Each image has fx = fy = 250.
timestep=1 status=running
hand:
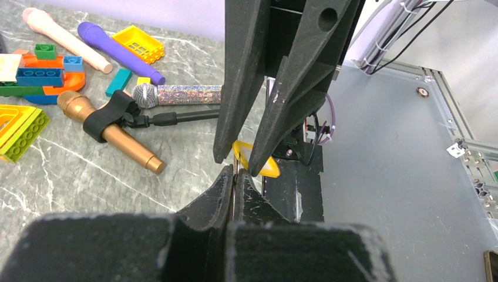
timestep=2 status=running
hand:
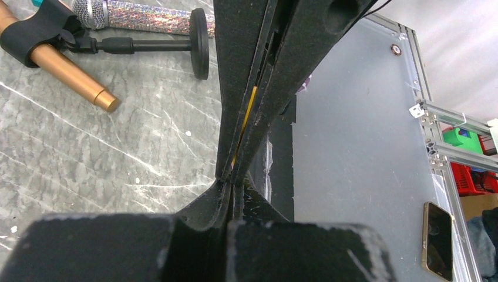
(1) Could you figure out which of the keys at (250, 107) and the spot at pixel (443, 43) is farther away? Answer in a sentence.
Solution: For the keys at (250, 107) versus the spot at pixel (443, 43), the deeper object is the spot at pixel (443, 43).
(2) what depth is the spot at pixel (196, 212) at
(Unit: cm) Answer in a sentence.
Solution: Seen from the camera, the spot at pixel (196, 212) lies at a depth of 8.3 centimetres.
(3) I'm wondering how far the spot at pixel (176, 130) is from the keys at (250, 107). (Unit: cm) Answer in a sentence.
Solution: The distance separating the keys at (250, 107) and the spot at pixel (176, 130) is roughly 34.3 centimetres.
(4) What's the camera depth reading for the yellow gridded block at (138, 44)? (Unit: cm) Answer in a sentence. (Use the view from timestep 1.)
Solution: The distance between the lens and the yellow gridded block at (138, 44) is 60.0 centimetres.
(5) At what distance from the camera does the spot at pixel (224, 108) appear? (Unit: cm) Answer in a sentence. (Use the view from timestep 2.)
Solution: The spot at pixel (224, 108) is at a depth of 9.0 centimetres.
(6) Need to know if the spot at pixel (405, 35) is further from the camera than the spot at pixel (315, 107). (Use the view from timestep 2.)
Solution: yes
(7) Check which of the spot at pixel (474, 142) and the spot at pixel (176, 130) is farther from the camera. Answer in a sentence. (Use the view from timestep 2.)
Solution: When the spot at pixel (474, 142) and the spot at pixel (176, 130) are compared by camera distance, the farther is the spot at pixel (474, 142).
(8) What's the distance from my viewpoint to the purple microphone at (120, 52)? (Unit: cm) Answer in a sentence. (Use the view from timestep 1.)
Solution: The z-distance from the camera to the purple microphone at (120, 52) is 55.6 centimetres.
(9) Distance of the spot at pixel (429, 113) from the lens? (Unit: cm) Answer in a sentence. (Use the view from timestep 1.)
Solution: The camera is separated from the spot at pixel (429, 113) by 70.3 centimetres.
